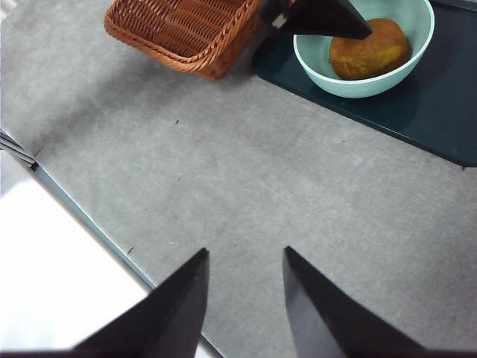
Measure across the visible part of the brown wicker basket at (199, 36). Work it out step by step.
Real span ≈ 16.1 cm
Edge pixels: (117, 39), (250, 39)
Span in pixels = 250 - 117 = 133 px
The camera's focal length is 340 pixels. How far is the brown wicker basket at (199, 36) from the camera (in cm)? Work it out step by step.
Distance from the camera = focal length · real span / span in pixels = 340 · 16.1 / 133 = 41.2 cm
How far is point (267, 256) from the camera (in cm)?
31.3
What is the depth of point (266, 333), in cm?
29.0
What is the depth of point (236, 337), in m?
0.30
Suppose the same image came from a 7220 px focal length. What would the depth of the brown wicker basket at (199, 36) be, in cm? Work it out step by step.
Distance from the camera = focal length · real span / span in pixels = 7220 · 16.1 / 133 = 874.0 cm
